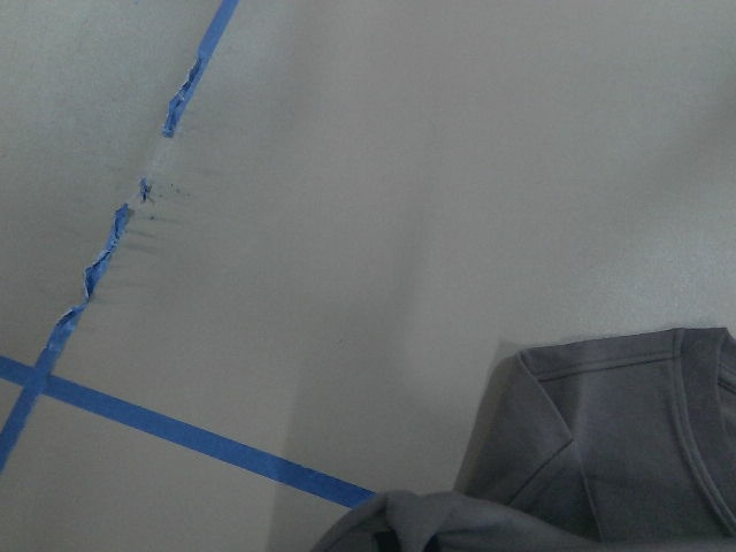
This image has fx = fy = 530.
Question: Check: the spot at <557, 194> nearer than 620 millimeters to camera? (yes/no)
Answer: Yes

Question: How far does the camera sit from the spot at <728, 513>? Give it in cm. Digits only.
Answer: 23.8

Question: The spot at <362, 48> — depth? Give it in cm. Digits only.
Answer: 31.8

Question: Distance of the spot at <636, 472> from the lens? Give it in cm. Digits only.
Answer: 24.5

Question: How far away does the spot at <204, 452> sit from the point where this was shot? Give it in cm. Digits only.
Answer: 25.2

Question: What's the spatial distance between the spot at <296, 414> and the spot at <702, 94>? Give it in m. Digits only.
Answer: 0.288

